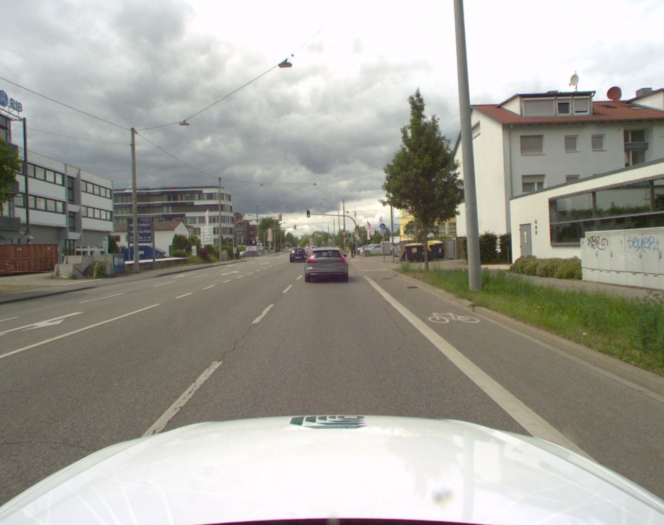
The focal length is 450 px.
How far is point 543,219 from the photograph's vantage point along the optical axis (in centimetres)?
2157

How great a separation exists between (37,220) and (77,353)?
5377 cm

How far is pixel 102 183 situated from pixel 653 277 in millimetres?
71954

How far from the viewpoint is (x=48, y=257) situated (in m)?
39.8

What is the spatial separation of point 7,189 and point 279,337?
18119mm

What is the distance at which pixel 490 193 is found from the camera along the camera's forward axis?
33.7m

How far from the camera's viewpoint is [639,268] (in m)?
12.8

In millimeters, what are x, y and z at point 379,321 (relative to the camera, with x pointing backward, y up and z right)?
(-8803, -1118, 920)

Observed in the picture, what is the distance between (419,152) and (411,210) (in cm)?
279

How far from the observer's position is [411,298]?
12.7 meters

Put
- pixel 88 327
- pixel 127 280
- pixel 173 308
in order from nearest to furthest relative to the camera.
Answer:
pixel 88 327 < pixel 173 308 < pixel 127 280

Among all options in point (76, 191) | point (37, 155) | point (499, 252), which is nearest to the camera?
point (499, 252)

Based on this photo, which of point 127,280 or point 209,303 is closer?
point 209,303

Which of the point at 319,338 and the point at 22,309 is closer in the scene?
the point at 319,338

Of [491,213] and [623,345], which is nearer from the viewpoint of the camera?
[623,345]

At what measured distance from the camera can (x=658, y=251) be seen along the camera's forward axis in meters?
12.0

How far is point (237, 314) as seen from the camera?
10007mm

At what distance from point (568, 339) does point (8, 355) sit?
25.9 ft

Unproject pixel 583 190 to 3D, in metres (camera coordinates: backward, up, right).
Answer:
(-18.07, 2.81, 9.98)

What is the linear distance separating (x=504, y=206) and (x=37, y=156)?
50.3 m

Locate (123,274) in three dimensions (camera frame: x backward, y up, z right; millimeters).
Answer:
(-29831, -752, -13872)

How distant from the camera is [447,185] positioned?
20.6 m

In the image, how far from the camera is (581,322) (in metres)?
7.38
